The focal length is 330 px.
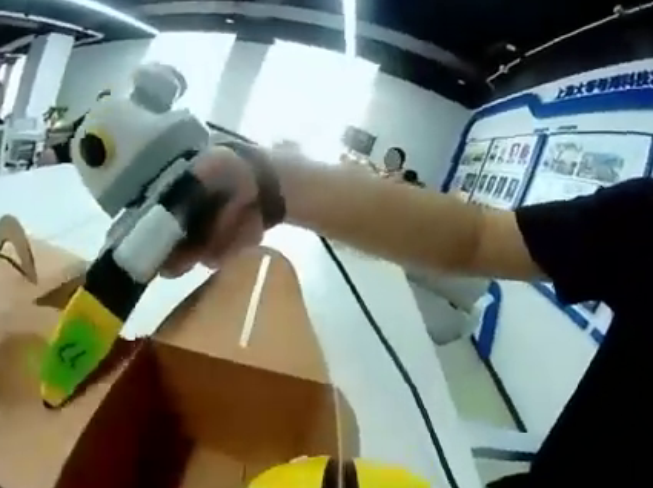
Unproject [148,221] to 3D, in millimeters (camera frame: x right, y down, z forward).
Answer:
(-77, -13, 126)

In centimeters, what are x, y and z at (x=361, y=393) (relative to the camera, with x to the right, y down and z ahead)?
(3.2, 13.4, 26.8)

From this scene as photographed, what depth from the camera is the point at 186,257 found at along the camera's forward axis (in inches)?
6.71

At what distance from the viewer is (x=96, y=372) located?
0.327 ft

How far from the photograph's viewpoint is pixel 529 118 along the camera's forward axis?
2.284m

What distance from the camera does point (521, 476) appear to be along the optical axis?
0.954 feet

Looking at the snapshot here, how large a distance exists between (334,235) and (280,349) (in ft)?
0.467

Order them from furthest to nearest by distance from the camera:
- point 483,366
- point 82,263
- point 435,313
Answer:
point 483,366, point 435,313, point 82,263

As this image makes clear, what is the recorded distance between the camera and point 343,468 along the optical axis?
9.7 cm

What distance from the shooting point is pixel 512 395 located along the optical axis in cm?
151.7

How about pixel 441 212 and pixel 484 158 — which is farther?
pixel 484 158

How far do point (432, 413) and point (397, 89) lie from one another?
4432 millimetres

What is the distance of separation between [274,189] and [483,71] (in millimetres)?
3870

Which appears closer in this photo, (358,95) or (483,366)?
(483,366)

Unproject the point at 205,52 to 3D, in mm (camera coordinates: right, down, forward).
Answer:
(-1688, -2838, 3828)

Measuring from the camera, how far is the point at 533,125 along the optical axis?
2190mm

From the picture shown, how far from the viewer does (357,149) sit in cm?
414.3

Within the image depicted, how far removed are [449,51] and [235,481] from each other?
12.873 ft

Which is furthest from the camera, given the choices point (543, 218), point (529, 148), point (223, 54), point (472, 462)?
point (223, 54)

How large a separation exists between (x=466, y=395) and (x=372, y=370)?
5.099 ft

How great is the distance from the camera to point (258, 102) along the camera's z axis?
4.050 meters

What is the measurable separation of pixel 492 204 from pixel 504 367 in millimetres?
1555

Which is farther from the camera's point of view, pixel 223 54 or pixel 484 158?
pixel 223 54
